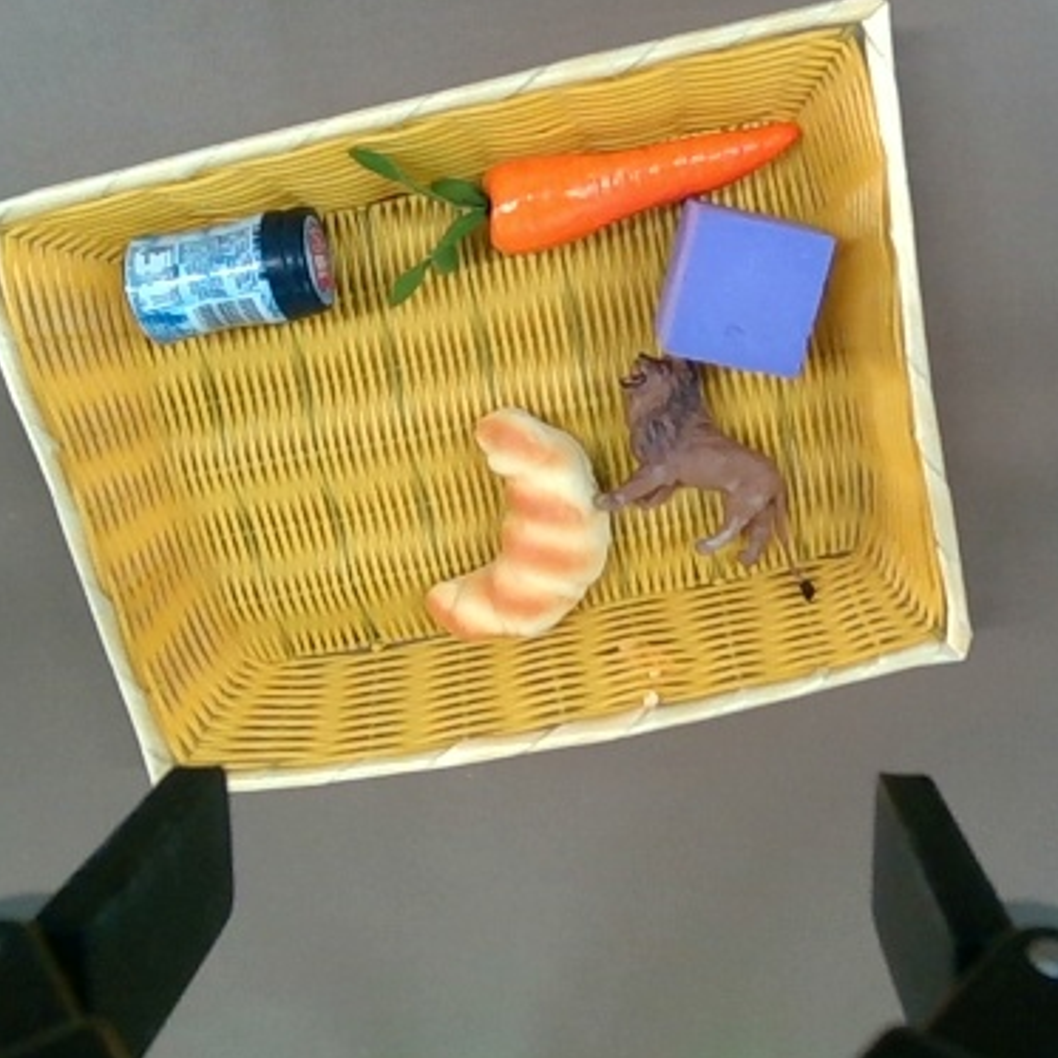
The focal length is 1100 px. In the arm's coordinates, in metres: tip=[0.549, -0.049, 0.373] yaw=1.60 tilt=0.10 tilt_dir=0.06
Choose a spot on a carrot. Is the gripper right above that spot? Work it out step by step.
Carrot: at (557, 197)
Spot straight below the gripper: (603, 356)
Gap right in the image ≈ -0.018 m
Gap up in the image ≈ 0.077 m
Image right, in the arm's axes = (cos(yaw), sin(yaw)) = (cos(1.60), sin(1.60)) = (-0.029, 1.000)
Image up, in the arm's axes = (-sin(yaw), cos(yaw)) = (-1.000, -0.029)
Move = gap right × image right + gap up × image up = -0.018 × (-0.029, 1.000) + 0.077 × (-1.000, -0.029) = (-0.076, -0.020) m
Goal = tip + move = (0.549, -0.049) + (-0.076, -0.020) = (0.473, -0.069) m
Distance to move = √((-0.076)² + (-0.020)²) = 0.079 m
Lined up (within 0.02 m)? 0.079 ≥ 0.02, so no
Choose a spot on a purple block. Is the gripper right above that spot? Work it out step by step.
Purple block: at (747, 273)
Spot straight below the gripper: (603, 356)
Gap right in the image ≈ 0.062 m
Gap up in the image ≈ 0.045 m
Image right, in the arm's axes = (cos(yaw), sin(yaw)) = (cos(1.60), sin(1.60)) = (-0.029, 1.000)
Image up, in the arm's axes = (-sin(yaw), cos(yaw)) = (-1.000, -0.029)
Move = gap right × image right + gap up × image up = 0.062 × (-0.029, 1.000) + 0.045 × (-1.000, -0.029) = (-0.047, 0.061) m
Goal = tip + move = (0.549, -0.049) + (-0.047, 0.061) = (0.502, 0.012) m
Distance to move = √((-0.047)² + 0.061²) = 0.077 m
Lined up (within 0.02 m)? 0.077 ≥ 0.02, so no
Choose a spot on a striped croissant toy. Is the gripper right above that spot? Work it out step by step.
Striped croissant toy: at (557, 537)
Spot straight below the gripper: (603, 356)
Gap right in the image ≈ -0.022 m
Gap up in the image ≈ -0.079 m
Image right, in the arm's axes = (cos(yaw), sin(yaw)) = (cos(1.60), sin(1.60)) = (-0.029, 1.000)
Image up, in the arm's axes = (-sin(yaw), cos(yaw)) = (-1.000, -0.029)
Move = gap right × image right + gap up × image up = -0.022 × (-0.029, 1.000) + (-0.079) × (-1.000, -0.029) = (0.080, -0.020) m
Goal = tip + move = (0.549, -0.049) + (0.080, -0.020) = (0.629, -0.069) m
Distance to move = √(0.080² + (-0.020)²) = 0.082 m
Lined up (within 0.02 m)? 0.082 ≥ 0.02, so no
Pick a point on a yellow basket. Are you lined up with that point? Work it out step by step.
Yellow basket: at (268, 492)
Spot straight below the gripper: (603, 356)
Gap right in the image ≈ -0.167 m
Gap up in the image ≈ -0.066 m
Image right, in the arm's axes = (cos(yaw), sin(yaw)) = (cos(1.60), sin(1.60)) = (-0.029, 1.000)
Image up, in the arm's axes = (-sin(yaw), cos(yaw)) = (-1.000, -0.029)
Move = gap right × image right + gap up × image up = -0.167 × (-0.029, 1.000) + (-0.066) × (-1.000, -0.029) = (0.071, -0.165) m
Goal = tip + move = (0.549, -0.049) + (0.071, -0.165) = (0.620, -0.214) m
Distance to move = √(0.071² + (-0.165)²) = 0.180 m
Lined up (within 0.02 m)? 0.180 ≥ 0.02, so no
